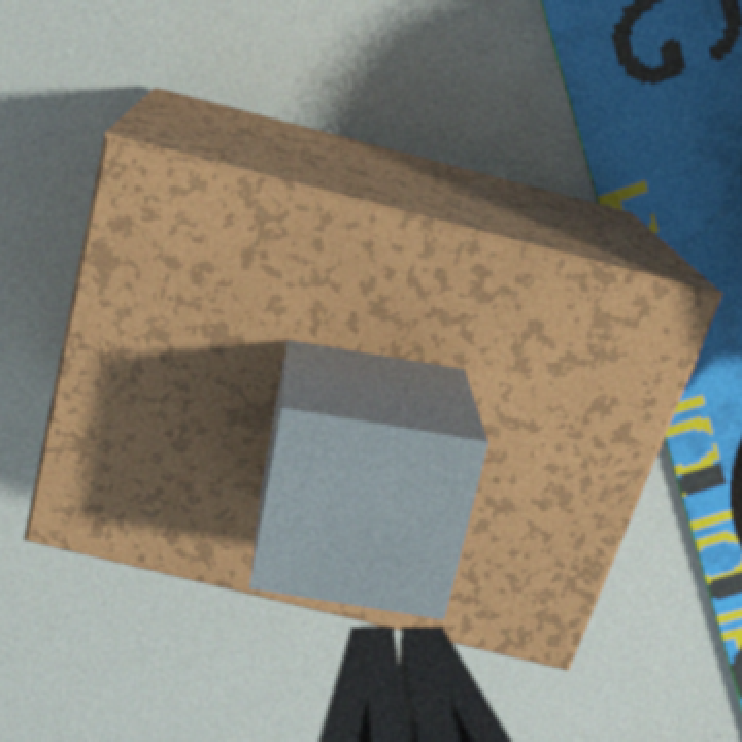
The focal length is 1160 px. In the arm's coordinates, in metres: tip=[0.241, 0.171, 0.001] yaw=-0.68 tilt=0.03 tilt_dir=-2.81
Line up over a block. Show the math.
Block: at (367, 481)
Where the gripper would land: (381, 500)
Error right in the image: about -0.002 m
Error up in the image: about 0.004 m
Image right, in the arm's axes = (cos(yaw), sin(yaw)) = (cos(-0.68), sin(-0.68)) = (0.778, -0.629)
Image up, in the arm's axes = (-sin(yaw), cos(yaw)) = (0.629, 0.778)
Move = error right * image right + error up * image up = -0.002 * (0.778, -0.629) + 0.004 * (0.629, 0.778) = (0.001, 0.004) m
Goal = tip + move = (0.241, 0.171) + (0.001, 0.004) = (0.242, 0.175) m
Distance to move = sqrt(0.001^2 + 0.004^2) = 0.004 m
Lined up to begin with (within 0.02 m)? 0.004 < 0.02, so yes
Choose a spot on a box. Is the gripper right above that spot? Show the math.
Box: at (374, 275)
Where the gripper would land: (381, 500)
Error right in the image: about 0.000 m
Error up in the image: about 0.023 m
Image right, in the arm's axes = (cos(yaw), sin(yaw)) = (cos(-0.68), sin(-0.68)) = (0.778, -0.629)
Image up, in the arm's axes = (-sin(yaw), cos(yaw)) = (0.629, 0.778)
Move = error right * image right + error up * image up = 0.000 * (0.778, -0.629) + 0.023 * (0.629, 0.778) = (0.014, 0.018) m
Goal = tip + move = (0.241, 0.171) + (0.014, 0.018) = (0.255, 0.189) m
Distance to move = sqrt(0.014^2 + 0.018^2) = 0.023 m
Lined up (within 0.02 m)? 0.023 >= 0.02, so no
